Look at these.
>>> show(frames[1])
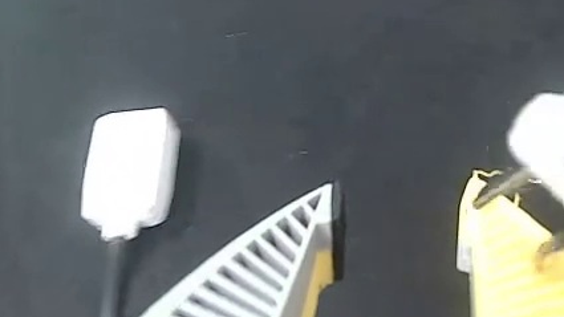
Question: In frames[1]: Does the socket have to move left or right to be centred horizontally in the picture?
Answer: Right

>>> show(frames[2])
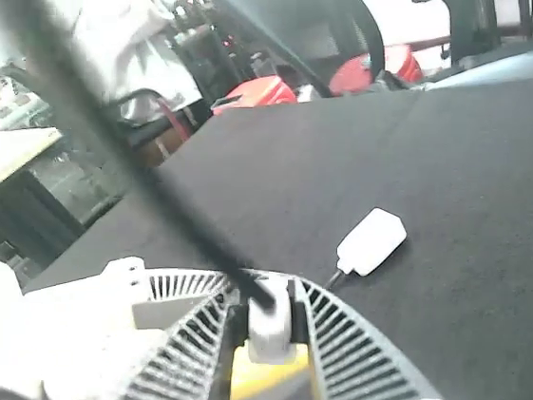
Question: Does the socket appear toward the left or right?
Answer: Right

